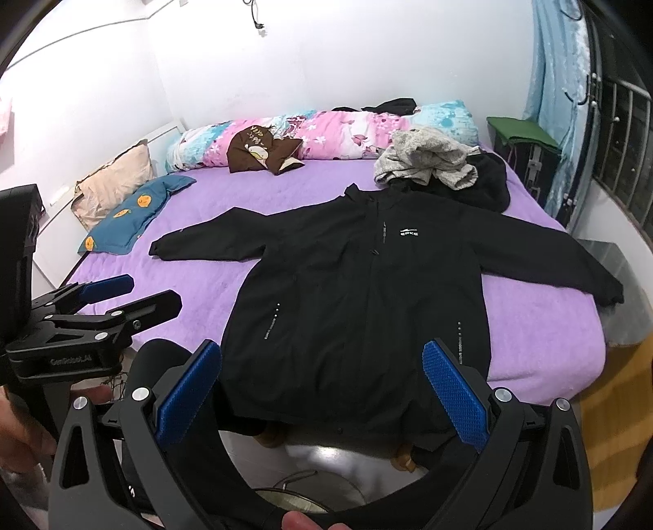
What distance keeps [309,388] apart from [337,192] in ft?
2.286

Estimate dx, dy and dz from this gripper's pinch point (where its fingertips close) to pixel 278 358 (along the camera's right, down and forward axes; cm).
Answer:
(-8.5, 12.9, 33.3)

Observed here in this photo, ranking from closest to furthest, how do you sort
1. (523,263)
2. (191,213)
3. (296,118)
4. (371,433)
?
(371,433) → (523,263) → (191,213) → (296,118)

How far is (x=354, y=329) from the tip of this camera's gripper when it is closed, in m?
0.358

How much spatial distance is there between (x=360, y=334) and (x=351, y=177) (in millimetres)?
713

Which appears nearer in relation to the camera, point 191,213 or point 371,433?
point 371,433

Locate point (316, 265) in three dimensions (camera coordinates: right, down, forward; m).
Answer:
(-0.011, -0.019, 0.598)

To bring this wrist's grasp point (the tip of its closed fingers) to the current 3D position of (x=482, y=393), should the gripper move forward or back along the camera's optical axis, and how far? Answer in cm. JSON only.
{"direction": "back", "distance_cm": 6.0}

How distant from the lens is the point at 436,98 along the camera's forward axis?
3.476 ft

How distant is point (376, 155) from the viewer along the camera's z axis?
103.6 cm

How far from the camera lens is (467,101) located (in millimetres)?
995

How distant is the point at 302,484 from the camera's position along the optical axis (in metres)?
0.724

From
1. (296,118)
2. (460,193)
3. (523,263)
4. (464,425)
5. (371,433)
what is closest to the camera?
(464,425)

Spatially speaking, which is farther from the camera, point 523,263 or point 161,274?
point 161,274

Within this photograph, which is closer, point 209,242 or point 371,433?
point 371,433

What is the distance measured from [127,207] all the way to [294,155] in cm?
97.2

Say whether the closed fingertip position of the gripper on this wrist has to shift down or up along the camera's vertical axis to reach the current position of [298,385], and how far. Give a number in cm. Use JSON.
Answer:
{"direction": "down", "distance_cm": 16.9}

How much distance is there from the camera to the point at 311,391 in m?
0.419

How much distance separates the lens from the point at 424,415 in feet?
1.148

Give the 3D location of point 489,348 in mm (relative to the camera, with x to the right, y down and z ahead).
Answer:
(312, 140, 376)

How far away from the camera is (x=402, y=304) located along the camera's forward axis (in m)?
0.491

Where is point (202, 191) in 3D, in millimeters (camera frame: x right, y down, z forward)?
(-620, -428, 1157)

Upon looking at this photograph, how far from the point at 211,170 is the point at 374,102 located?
1.063 meters

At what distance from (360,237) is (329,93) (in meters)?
1.166

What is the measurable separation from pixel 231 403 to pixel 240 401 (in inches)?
0.87

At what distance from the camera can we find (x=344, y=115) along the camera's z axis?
1.148m

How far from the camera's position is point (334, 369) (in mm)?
429
